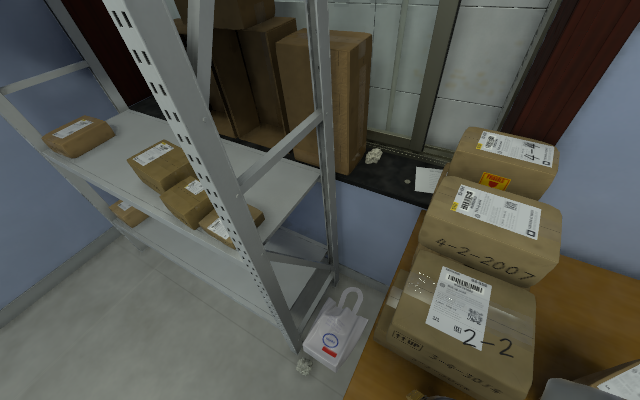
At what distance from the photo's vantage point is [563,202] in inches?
24.65

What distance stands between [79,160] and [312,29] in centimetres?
107.9

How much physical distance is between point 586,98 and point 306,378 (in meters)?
1.283

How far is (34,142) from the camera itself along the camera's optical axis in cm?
109.0

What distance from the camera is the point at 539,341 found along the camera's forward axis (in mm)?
565

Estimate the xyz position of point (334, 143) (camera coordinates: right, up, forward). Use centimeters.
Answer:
(4.7, 18.4, 86.0)

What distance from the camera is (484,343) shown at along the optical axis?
404 mm

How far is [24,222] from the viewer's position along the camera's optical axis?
134.4 centimetres

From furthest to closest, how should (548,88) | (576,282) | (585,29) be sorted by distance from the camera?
(576,282), (548,88), (585,29)

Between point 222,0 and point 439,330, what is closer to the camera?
point 439,330

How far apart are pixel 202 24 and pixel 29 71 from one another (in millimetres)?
1487

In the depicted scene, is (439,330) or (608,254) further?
(608,254)

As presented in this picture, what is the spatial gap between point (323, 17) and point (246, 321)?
1314 millimetres

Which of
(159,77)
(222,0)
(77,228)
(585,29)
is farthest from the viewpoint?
(77,228)

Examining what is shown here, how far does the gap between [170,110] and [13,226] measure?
1.654 metres

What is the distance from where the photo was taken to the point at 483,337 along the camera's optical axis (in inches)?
16.14

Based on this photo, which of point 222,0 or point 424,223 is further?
point 222,0

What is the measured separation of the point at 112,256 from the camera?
166.4 cm

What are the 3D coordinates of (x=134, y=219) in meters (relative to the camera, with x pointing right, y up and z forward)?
(-0.979, -0.103, 1.391)

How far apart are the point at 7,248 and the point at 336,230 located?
65.00 inches

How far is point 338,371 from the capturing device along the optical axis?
45.26 inches

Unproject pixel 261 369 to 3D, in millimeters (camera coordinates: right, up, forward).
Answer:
(-261, -756, 1176)

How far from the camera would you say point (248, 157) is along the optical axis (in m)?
0.984
